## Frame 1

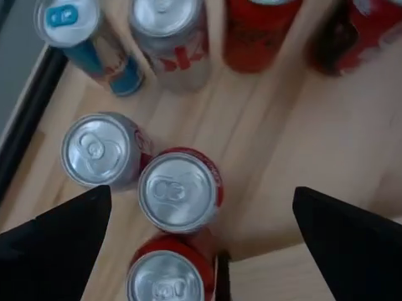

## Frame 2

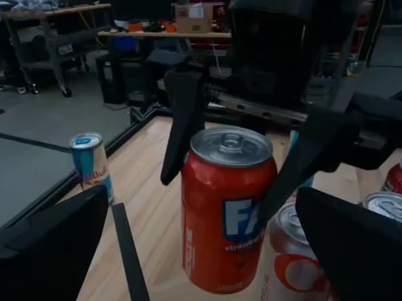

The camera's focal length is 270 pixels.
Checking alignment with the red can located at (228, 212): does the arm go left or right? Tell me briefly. Right, I think.
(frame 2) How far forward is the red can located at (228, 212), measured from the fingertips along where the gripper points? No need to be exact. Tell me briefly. Approximately 2 inches.
